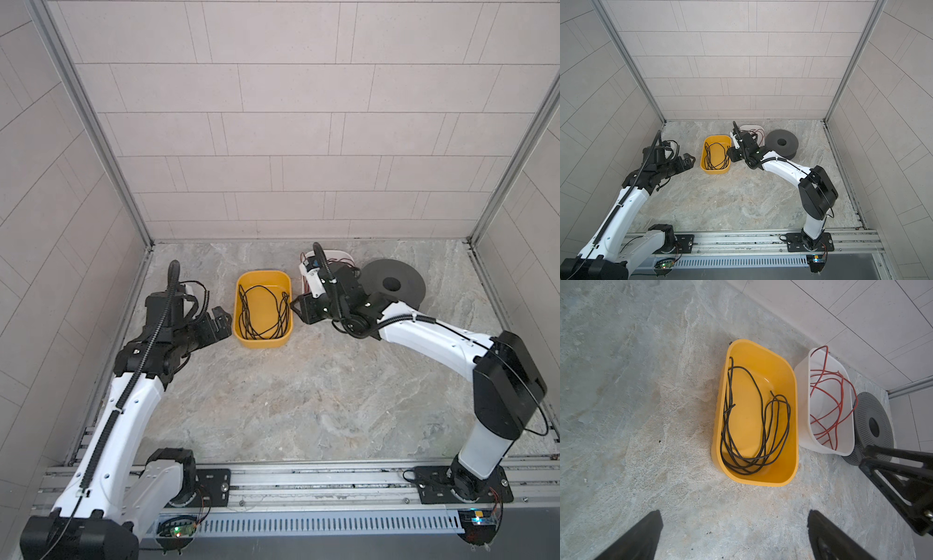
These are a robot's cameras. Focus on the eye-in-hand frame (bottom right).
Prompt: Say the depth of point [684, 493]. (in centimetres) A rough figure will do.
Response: 24 centimetres

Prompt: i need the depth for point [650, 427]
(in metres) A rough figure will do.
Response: 0.24 metres

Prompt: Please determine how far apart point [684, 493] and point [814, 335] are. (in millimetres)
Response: 596 millimetres

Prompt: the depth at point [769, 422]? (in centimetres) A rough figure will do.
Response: 36 centimetres

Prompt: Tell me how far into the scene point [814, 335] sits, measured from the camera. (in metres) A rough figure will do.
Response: 0.57 metres

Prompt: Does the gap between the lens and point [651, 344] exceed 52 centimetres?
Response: No

